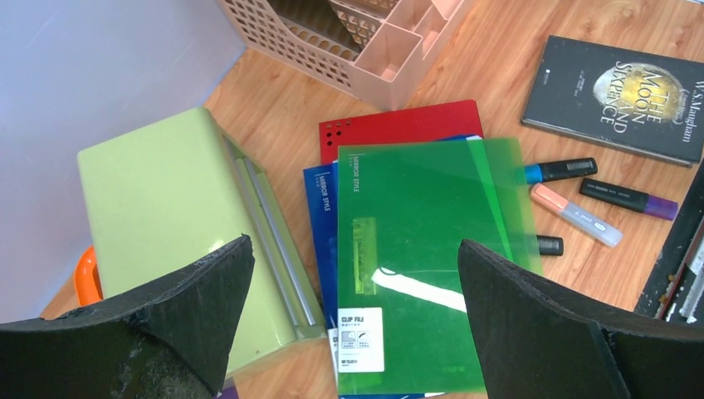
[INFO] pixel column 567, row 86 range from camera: 19.9 inches.
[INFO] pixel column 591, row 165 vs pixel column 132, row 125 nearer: Pixel column 591, row 165.
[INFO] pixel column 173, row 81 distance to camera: 22.3 inches.
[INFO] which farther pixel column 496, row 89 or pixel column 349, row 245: Pixel column 496, row 89.
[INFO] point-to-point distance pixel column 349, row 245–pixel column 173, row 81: 15.4 inches.
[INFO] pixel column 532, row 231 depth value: 17.7 inches.
